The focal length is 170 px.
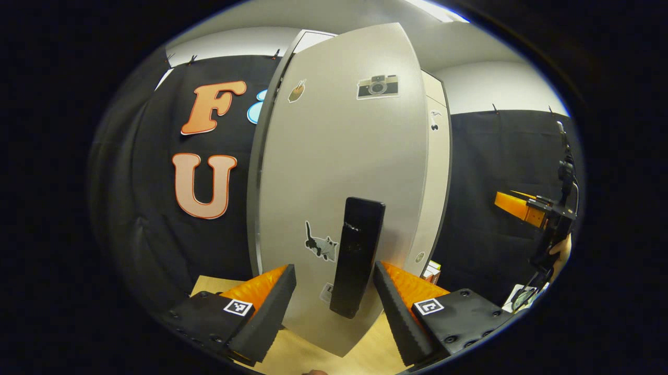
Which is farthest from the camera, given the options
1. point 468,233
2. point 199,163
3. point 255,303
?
point 468,233

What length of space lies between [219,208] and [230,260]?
29.4 cm

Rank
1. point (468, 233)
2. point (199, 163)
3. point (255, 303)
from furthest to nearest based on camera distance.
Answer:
point (468, 233), point (199, 163), point (255, 303)

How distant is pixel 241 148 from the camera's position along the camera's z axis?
22.36 inches

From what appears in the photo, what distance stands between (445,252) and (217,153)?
61.06 inches

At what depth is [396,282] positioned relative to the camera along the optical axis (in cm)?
10.0

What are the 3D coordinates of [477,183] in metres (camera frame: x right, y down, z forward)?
(0.968, -0.051, 0.813)

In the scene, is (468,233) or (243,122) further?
(468,233)

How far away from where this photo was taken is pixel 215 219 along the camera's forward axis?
0.557 m

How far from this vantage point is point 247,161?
0.585 m

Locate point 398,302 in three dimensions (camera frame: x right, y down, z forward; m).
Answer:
(0.039, 0.077, 0.072)

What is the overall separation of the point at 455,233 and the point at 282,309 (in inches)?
50.57

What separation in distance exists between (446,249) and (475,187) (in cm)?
55.9

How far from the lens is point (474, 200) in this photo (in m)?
0.841

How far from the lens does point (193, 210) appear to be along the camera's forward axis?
0.511 m

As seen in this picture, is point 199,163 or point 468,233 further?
point 468,233

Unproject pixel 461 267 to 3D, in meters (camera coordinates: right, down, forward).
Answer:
(0.952, 0.663, 0.837)

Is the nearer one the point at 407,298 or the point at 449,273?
the point at 407,298

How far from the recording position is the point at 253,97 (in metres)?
0.563

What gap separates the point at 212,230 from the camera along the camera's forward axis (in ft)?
1.823

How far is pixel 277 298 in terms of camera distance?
84 millimetres

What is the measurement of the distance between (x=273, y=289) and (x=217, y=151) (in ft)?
2.135

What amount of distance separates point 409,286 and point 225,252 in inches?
30.80
